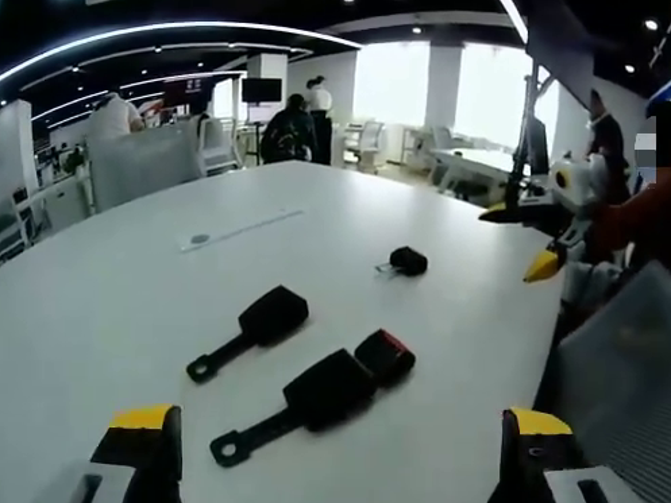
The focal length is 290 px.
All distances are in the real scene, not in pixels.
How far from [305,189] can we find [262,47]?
5657 mm

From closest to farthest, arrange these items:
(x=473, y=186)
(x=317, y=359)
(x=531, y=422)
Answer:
1. (x=531, y=422)
2. (x=317, y=359)
3. (x=473, y=186)

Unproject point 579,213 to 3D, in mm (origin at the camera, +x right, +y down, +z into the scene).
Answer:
(302, -54, 258)

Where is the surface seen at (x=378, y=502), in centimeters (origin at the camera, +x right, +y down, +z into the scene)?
(3.2, 18.9, 15.3)

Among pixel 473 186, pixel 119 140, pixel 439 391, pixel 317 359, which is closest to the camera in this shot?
pixel 439 391

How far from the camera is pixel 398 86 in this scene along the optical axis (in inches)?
170.90

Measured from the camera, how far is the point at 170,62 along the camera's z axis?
14.431 ft

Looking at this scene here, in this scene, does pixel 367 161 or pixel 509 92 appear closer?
pixel 509 92

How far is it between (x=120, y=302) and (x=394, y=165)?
485.1 centimetres

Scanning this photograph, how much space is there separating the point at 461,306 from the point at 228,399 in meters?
0.313

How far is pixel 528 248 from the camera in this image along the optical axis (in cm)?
53.5

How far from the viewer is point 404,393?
0.814 feet

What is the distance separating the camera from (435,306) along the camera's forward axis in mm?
365

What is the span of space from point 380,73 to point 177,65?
4354 mm

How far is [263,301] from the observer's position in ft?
1.063

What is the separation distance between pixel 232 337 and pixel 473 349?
0.282 meters

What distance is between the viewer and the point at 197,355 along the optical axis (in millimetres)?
278

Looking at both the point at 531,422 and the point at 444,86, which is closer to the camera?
the point at 531,422

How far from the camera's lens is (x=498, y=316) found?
34.4 cm

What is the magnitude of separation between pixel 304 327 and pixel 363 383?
0.116 meters

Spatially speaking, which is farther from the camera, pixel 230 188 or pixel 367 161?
pixel 367 161

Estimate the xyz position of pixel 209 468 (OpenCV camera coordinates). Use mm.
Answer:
(-105, 176, 168)

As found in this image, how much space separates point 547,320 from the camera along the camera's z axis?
1.087ft
